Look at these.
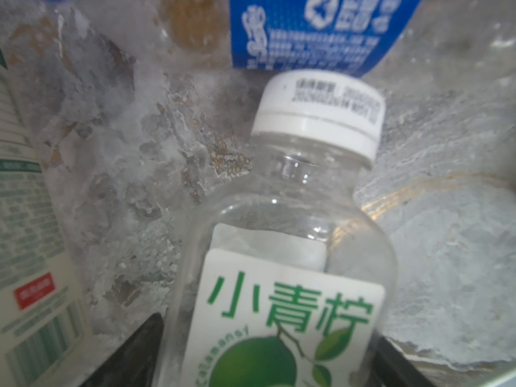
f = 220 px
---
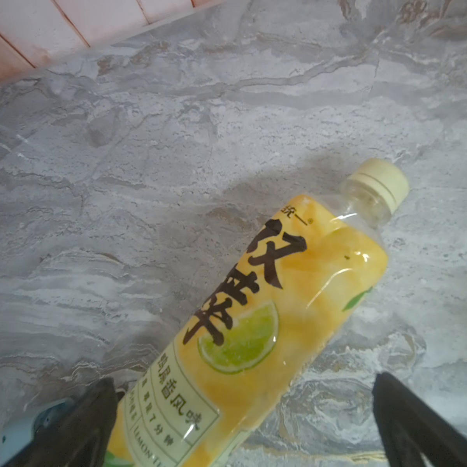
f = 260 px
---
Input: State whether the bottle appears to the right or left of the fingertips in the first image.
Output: left
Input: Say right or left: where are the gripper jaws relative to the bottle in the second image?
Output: left
